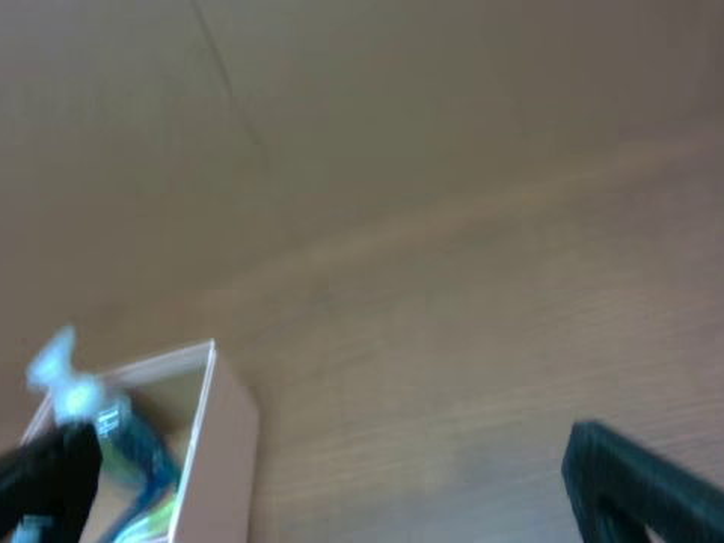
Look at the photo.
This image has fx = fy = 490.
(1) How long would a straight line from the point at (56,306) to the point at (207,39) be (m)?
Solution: 0.502 m
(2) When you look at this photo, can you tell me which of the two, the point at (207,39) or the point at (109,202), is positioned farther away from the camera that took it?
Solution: the point at (109,202)
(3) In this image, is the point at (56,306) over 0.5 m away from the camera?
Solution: yep
